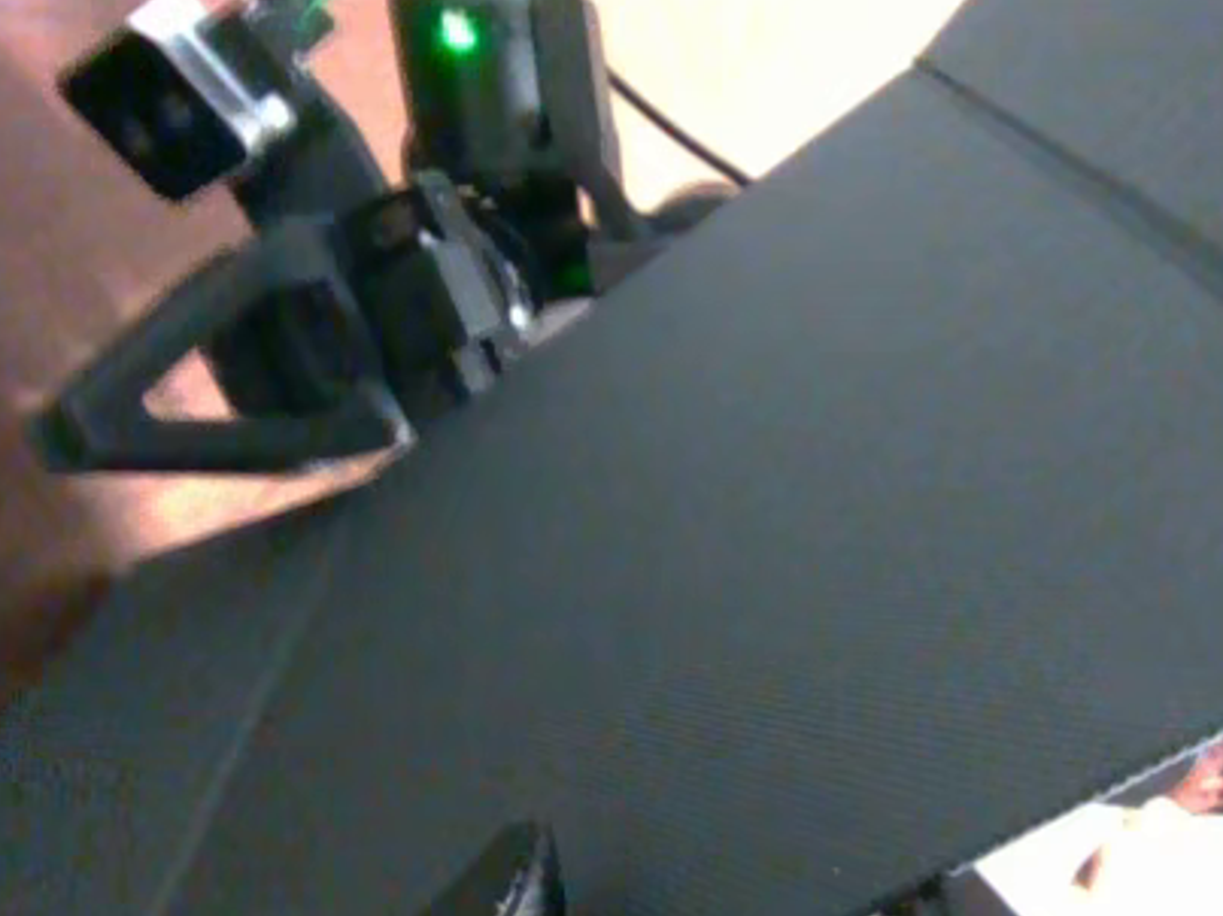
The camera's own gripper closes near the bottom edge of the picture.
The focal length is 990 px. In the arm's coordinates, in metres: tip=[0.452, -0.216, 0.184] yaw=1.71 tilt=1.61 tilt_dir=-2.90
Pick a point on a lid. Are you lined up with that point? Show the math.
Lid: pixel (969, 529)
Spot straight below the gripper: (718, 878)
Error right in the picture ≈ -0.017 m, ignoring height (the point only appears right of the landing spot because of the viewpoint)
Error up in the picture ≈ 0.022 m
Picture right, in the arm's axes = (cos(yaw), sin(yaw)) = (cos(1.71), sin(1.71)) = (-0.139, 0.990)
Picture up, in the arm's axes = (-sin(yaw), cos(yaw)) = (-0.990, -0.139)
Move = error right × picture right + error up × picture up = -0.017 × (-0.139, 0.990) + 0.022 × (-0.990, -0.139) = (-0.019, -0.020) m
New position = tip + move = (0.452, -0.216) + (-0.019, -0.020) = (0.433, -0.236) m
Distance to move = √((-0.019)² + (-0.020)²) = 0.028 m
Lined up (within 0.02 m)? 0.028 ≥ 0.02, so no
